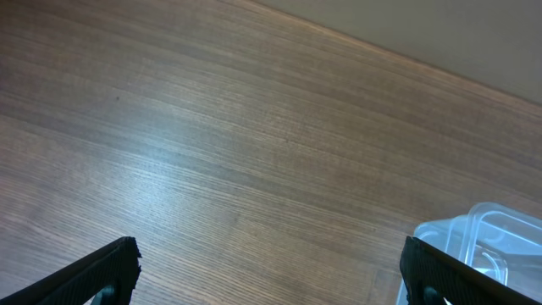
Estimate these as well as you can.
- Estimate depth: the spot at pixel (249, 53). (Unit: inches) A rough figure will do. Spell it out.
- fifteen inches
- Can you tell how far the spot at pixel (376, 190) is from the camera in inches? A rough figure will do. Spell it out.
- thirteen inches
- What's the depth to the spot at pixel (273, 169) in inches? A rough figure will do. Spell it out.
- thirteen inches
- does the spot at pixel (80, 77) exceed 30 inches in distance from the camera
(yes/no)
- no
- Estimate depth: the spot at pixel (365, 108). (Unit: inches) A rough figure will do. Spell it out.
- fourteen inches
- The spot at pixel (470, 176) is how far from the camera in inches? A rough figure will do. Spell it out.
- thirteen inches
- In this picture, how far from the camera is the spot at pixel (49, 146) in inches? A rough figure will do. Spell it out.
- thirteen inches
